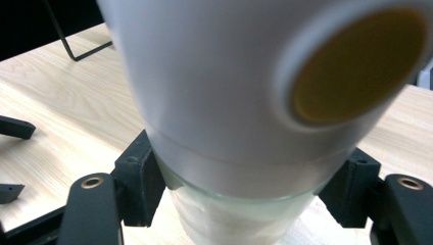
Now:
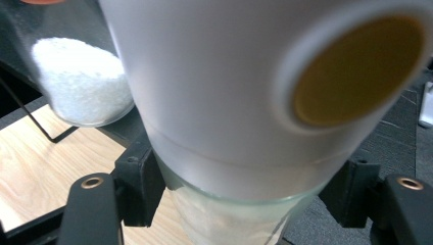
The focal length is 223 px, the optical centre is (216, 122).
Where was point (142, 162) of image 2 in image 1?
on the gripper
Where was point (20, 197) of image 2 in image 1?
[47, 95]
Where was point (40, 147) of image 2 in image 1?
[61, 64]
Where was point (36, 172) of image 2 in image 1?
[59, 79]
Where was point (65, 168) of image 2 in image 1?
[88, 77]
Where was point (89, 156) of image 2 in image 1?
[110, 69]
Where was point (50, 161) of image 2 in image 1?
[72, 73]
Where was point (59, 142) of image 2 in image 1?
[79, 61]
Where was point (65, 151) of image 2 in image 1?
[86, 66]
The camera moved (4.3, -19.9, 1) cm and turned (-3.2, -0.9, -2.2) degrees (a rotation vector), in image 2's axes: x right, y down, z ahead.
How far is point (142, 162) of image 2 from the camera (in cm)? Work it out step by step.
Same point in image 1: it moves with the camera, so can't triangulate
Depth by eye ~ 7.1 cm
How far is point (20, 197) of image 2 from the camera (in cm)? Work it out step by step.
Same point in image 1: (47, 95)
Lens distortion: small
Without the rotation = (47, 95) rotated by (3.2, 0.9, 2.2) degrees = (52, 76)
Shift in y = 76 - 197 = -121 px
Pixels from centre = 76 - 122 = -46 px
Depth = (focal length * move down - pixels from centre * move ahead) / shift = (223 * (-19.9) - (-46) * 1) / (-121) = (-4437.7 - (-46)) / (-121) = -4391.7 / (-121) = 36.3 cm
